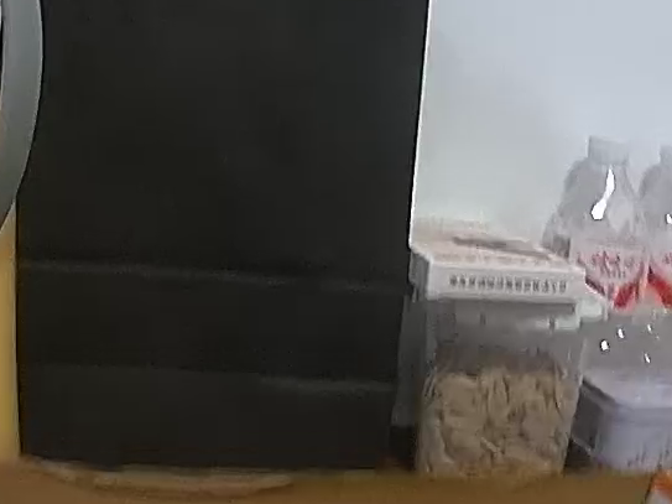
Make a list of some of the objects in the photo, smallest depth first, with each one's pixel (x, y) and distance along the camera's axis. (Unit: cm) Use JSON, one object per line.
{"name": "clear plastic food container", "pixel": [499, 393], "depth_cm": 57.1}
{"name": "plastic water bottle", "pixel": [594, 224], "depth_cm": 66.1}

